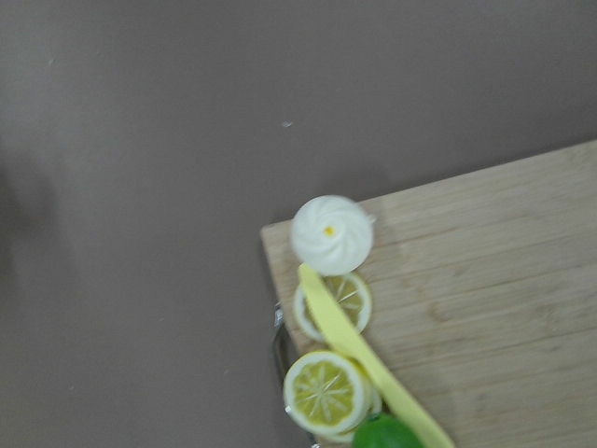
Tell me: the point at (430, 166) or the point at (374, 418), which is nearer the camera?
That would be the point at (374, 418).

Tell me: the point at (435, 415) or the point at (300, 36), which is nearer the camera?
That would be the point at (435, 415).

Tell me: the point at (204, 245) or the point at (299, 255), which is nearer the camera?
That would be the point at (299, 255).

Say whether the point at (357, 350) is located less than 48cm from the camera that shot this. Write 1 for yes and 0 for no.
1

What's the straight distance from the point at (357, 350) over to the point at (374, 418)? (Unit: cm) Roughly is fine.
My estimate is 5cm.

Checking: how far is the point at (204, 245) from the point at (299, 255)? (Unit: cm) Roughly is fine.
About 10cm, straight-line.

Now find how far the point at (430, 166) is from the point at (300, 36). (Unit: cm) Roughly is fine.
16cm

